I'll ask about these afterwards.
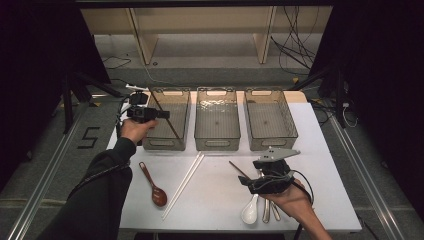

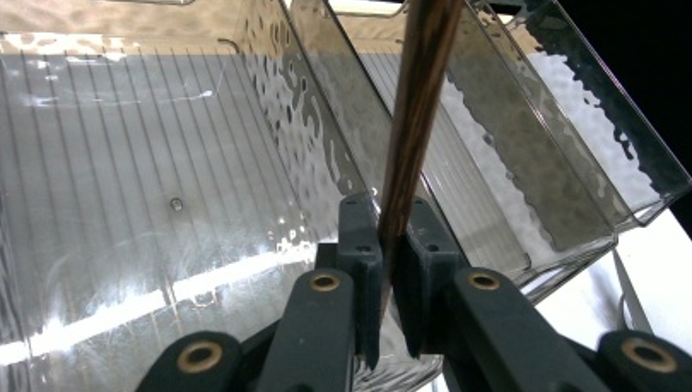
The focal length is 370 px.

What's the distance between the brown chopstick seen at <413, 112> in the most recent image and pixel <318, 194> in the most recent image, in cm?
16.6 centimetres.
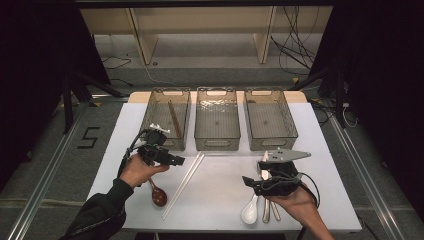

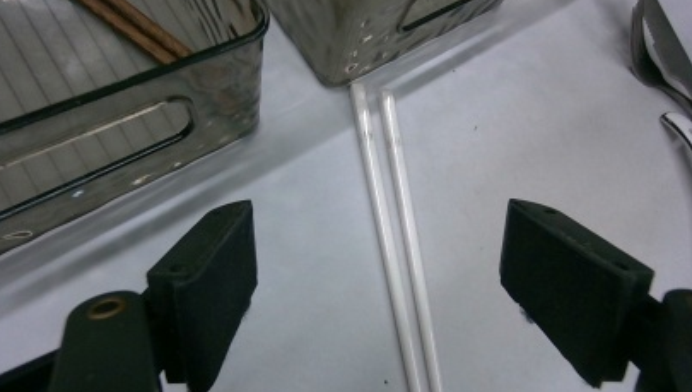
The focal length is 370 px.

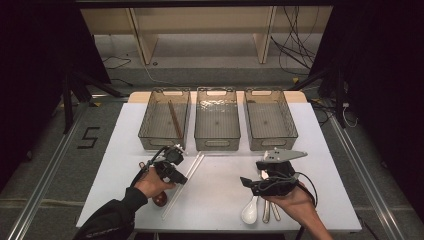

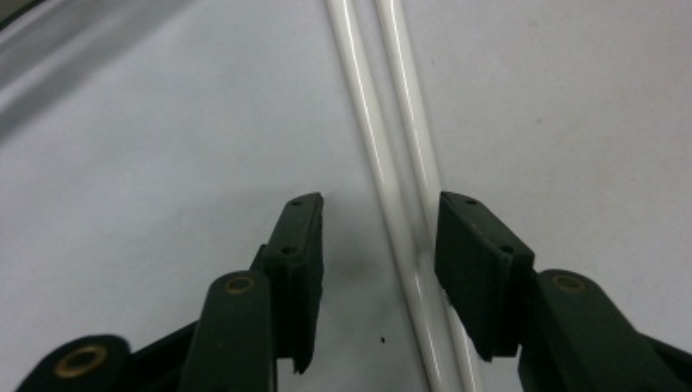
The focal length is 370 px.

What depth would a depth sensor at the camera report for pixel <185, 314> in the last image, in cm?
10.8 centimetres.
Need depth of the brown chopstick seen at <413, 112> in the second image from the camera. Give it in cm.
6.1 centimetres.
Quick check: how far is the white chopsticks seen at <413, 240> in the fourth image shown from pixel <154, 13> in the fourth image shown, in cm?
18.0 centimetres.
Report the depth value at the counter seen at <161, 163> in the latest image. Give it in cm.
10.8 centimetres.
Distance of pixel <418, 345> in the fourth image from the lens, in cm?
18.0 centimetres.
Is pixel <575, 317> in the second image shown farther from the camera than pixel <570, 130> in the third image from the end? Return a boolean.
True
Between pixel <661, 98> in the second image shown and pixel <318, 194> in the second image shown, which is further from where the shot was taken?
Pixel <661, 98> in the second image shown.
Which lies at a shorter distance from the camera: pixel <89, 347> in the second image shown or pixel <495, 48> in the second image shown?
Pixel <89, 347> in the second image shown.
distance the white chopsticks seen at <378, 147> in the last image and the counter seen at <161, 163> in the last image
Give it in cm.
6.4 centimetres.
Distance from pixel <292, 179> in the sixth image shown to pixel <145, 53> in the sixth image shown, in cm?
5.6 centimetres.
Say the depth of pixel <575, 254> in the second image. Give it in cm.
28.4 centimetres.
